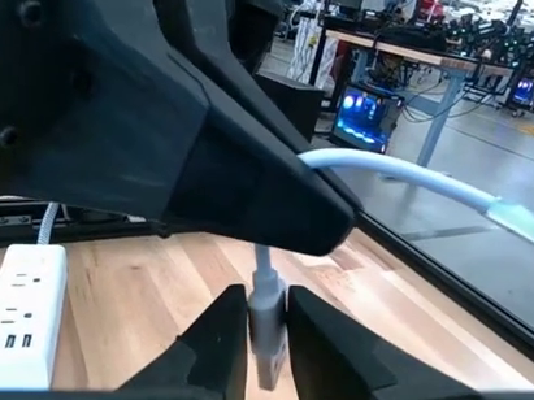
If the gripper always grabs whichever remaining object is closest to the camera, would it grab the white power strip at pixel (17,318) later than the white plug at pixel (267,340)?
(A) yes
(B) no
(A)
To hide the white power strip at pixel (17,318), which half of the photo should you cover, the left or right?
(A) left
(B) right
(A)
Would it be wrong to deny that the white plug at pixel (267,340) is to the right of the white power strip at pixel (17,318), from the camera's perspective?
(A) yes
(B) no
(A)
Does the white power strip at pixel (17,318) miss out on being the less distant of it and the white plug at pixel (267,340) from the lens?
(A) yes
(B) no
(A)
